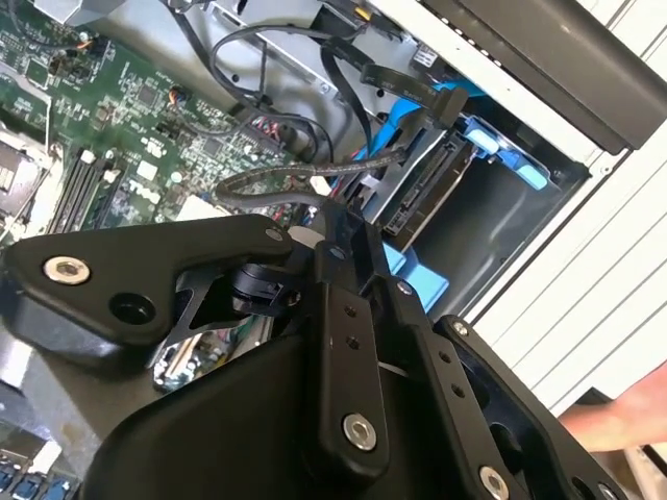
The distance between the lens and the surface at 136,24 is 30.3 cm.
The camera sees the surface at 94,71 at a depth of 30.5 cm.
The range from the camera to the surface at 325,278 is 10.8 cm.
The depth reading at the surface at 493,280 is 21.9 cm.
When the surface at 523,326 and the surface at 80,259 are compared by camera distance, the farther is the surface at 523,326.
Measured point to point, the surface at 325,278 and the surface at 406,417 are 4.0 cm apart.
